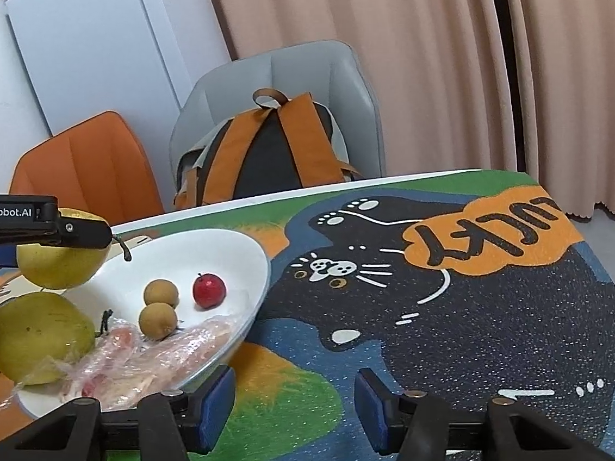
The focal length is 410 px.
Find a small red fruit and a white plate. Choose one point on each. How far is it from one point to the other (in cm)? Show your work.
Small red fruit: pixel (210, 290), depth ≈ 29.3 cm
White plate: pixel (176, 259), depth ≈ 34.1 cm
Difference in the image plane ≈ 4.7 cm
Depth difference = 34.1 - 29.3 = 4.8 cm
Total distance = √(difference in the image plane² + depth difference²) = √(4.7² + 4.8²) = 6.7 cm
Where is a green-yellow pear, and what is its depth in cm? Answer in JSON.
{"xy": [35, 327], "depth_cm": 21.8}
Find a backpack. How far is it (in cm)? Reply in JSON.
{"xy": [291, 145], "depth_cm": 68.5}
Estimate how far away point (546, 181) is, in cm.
135.9
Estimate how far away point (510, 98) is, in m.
1.205
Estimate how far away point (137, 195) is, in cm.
104.8
